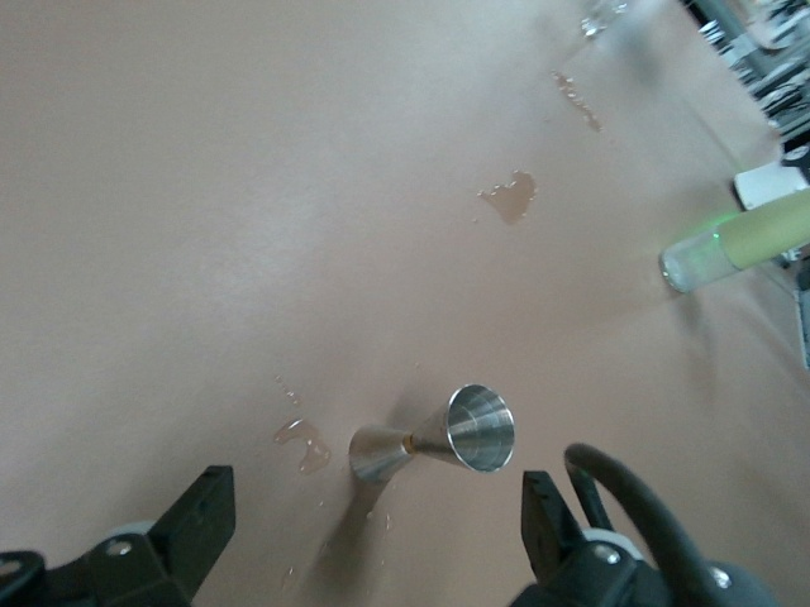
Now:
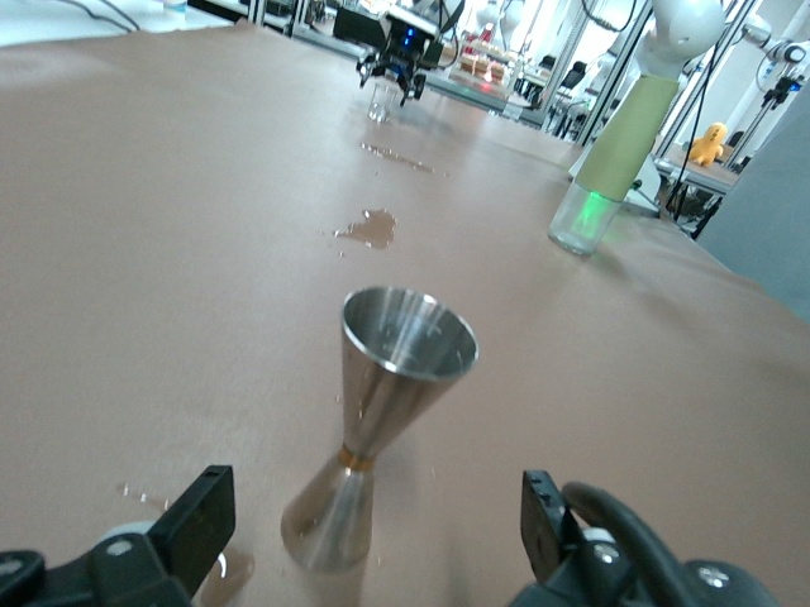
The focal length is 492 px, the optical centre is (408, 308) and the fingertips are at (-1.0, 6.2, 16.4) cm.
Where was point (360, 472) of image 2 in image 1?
[410, 454]
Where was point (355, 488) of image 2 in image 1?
[402, 457]
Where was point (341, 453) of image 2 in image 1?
[405, 436]
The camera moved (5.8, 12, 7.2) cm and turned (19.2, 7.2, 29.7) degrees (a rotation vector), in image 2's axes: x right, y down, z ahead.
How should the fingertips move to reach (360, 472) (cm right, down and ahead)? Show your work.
Match in image 1: (410, 454)
Lens distortion: small
Corrected for the turn = (410, 454) rotated by (-19.2, -7.2, -29.7) degrees = (477, 645)
Shift in y = 645 - 472 = 173 px
Pixels from centre = 645 - 308 = 337 px
Depth = (focal length * move down - pixels from centre * move ahead) / shift = (492 * 12 - 337 * 7.2) / 173 = (5904 - 2426.4) / 173 = 3477.6 / 173 = 20.1 cm
Right of the camera = (x - centre x) * depth / focal length = (360 - 408) * 20.1 / 492 = -2.0 cm
Down from the camera = (y - centre y) * depth / focal length = (472 - 308) * 20.1 / 492 = 6.7 cm
From the fingertips = (right, down, depth) - fingertips = (-2.0, 6.7, 20.1) - (-1.0, 6.2, 16.4) = (-1.0, 0.5, 3.7) cm
Between the fingers? no
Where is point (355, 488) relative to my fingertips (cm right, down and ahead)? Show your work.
Match in image 1: (402, 457)
Lens distortion: small
Corrected for the turn = (402, 457) rotated by (-19.2, -7.2, -29.7) degrees = (471, 654)
Shift in y = 654 - 488 = 166 px
Pixels from centre = 654 - 308 = 346 px
Depth = (focal length * move down - pixels from centre * move ahead) / shift = (492 * 12 - 346 * 7.2) / 166 = (5904 - 2491.2) / 166 = 3412.8 / 166 = 20.6 cm
Right of the camera = (x - centre x) * depth / focal length = (355 - 408) * 20.6 / 492 = -2.2 cm
Down from the camera = (y - centre y) * depth / focal length = (488 - 308) * 20.6 / 492 = 7.5 cm
From the fingertips = (right, down, depth) - fingertips = (-2.2, 7.5, 20.6) - (-1.0, 6.2, 16.4) = (-1.2, 1.3, 4.2) cm
Between the fingers? no
